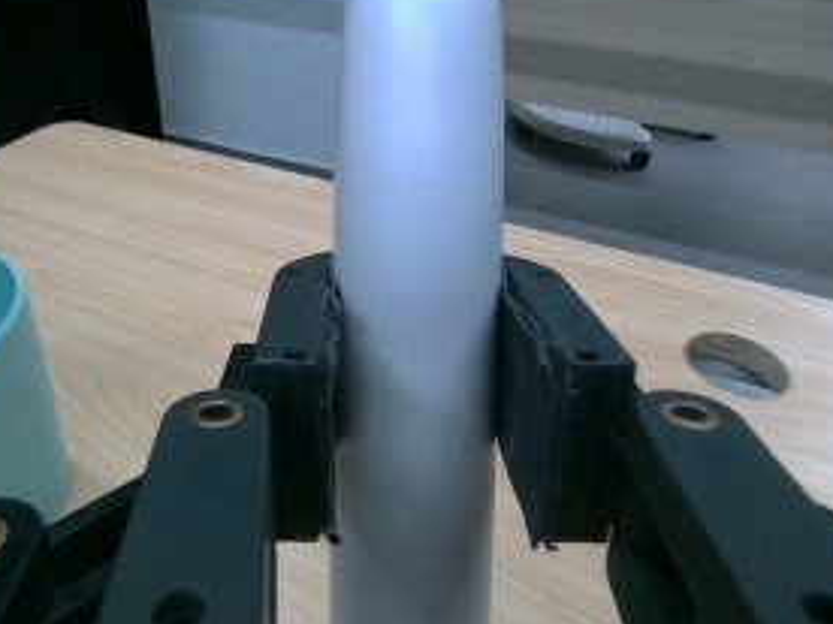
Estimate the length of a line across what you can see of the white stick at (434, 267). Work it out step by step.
Actual size ≈ 2.3 cm
Edge pixels: (335, 267), (498, 268)
Size in the image = sqrt((498 - 335)^2 + (268 - 267)^2) = 163 px
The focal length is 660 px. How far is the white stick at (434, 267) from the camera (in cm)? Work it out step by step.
Distance = focal length * actual size / size in the image = 660 * 2.3 / 163 = 9.3 cm
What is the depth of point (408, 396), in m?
0.091
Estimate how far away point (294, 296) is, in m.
0.091
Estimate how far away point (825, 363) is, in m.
0.346
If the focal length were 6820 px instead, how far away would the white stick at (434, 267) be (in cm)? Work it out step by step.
Distance = focal length * actual size / size in the image = 6820 * 2.3 / 163 = 96.2 cm
